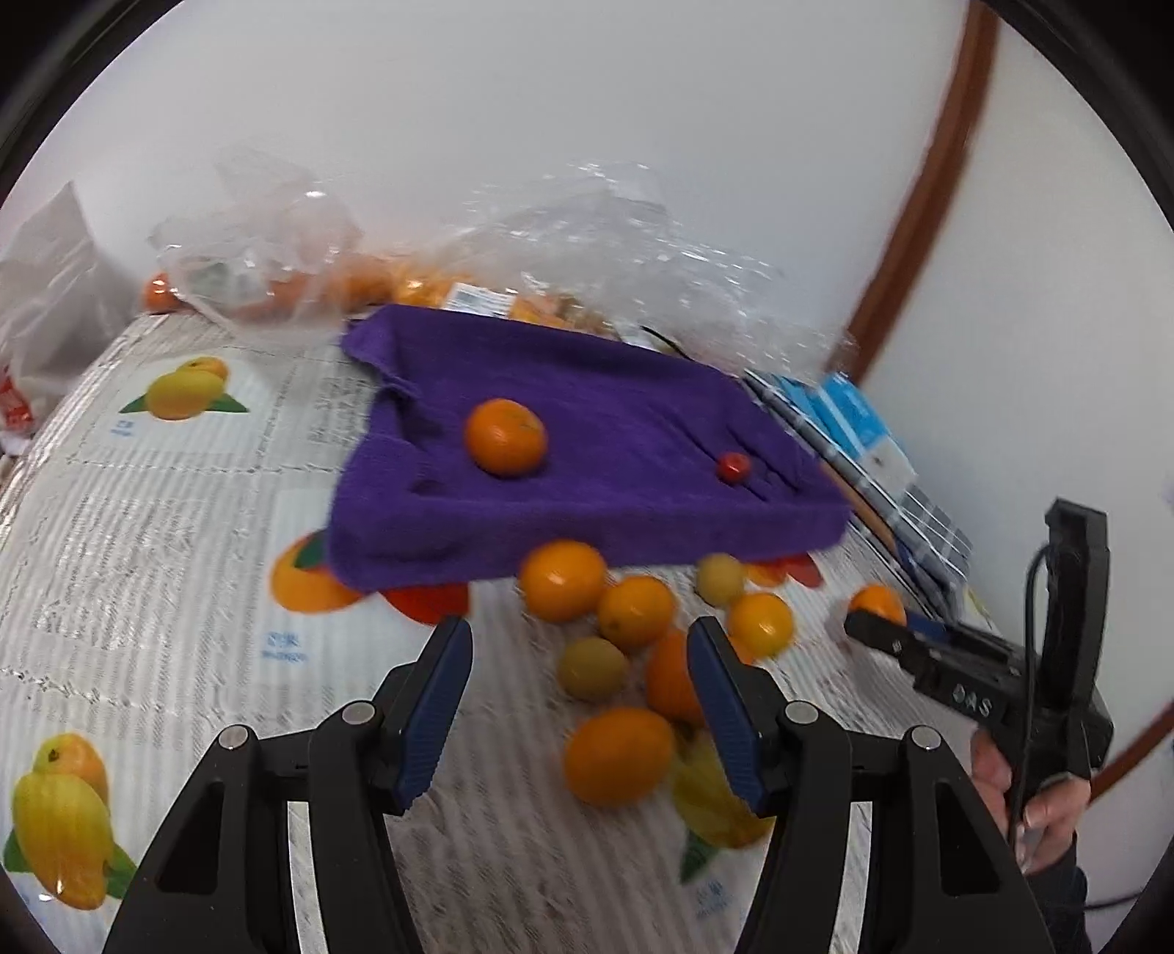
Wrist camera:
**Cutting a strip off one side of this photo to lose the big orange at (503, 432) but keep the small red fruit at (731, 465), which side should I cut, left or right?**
left

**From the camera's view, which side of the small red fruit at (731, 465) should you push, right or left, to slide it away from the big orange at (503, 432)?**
left

